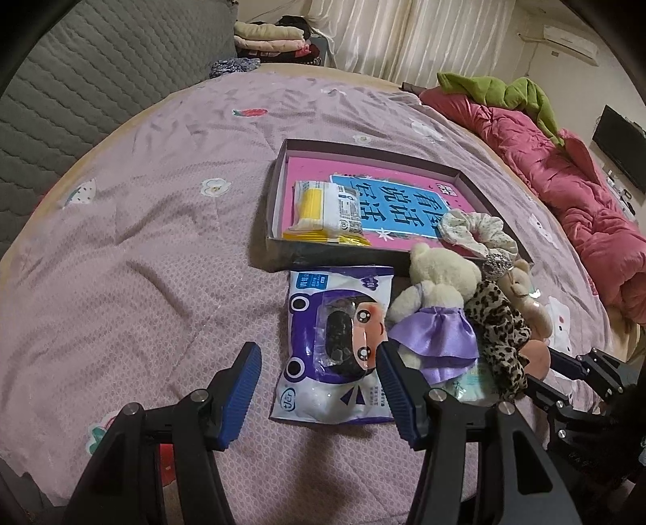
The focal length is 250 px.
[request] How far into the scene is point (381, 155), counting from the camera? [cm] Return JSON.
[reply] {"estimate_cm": 34.2}
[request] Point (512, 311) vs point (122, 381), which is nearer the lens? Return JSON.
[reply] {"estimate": "point (122, 381)"}
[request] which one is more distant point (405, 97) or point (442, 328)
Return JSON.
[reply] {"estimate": "point (405, 97)"}
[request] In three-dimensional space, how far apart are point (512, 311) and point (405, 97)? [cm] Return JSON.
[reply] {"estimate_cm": 92.7}
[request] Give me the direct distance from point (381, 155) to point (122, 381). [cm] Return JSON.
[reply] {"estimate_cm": 41.7}
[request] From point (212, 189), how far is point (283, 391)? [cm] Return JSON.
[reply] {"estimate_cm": 22.7}
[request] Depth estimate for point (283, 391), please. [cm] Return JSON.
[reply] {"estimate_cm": 13.4}
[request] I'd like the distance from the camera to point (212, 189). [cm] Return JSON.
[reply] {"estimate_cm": 24.8}
